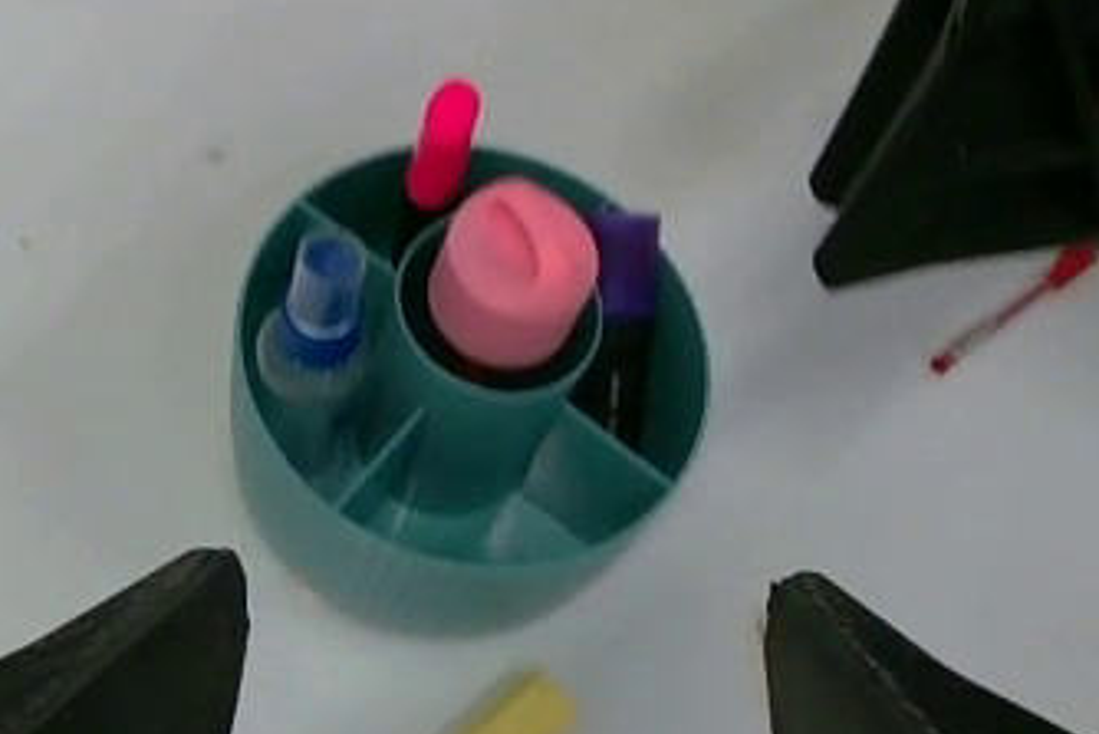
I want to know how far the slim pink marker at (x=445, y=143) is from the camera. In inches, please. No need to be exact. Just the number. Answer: 15
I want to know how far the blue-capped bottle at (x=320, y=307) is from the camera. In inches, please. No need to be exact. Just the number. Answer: 13
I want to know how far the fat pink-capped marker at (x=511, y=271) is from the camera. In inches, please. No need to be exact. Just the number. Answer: 13
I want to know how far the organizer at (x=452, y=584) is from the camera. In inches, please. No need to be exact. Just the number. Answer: 15
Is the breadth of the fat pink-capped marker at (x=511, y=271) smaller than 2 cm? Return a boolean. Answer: false
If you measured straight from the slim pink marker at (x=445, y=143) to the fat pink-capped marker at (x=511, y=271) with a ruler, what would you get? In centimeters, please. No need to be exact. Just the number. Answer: 7
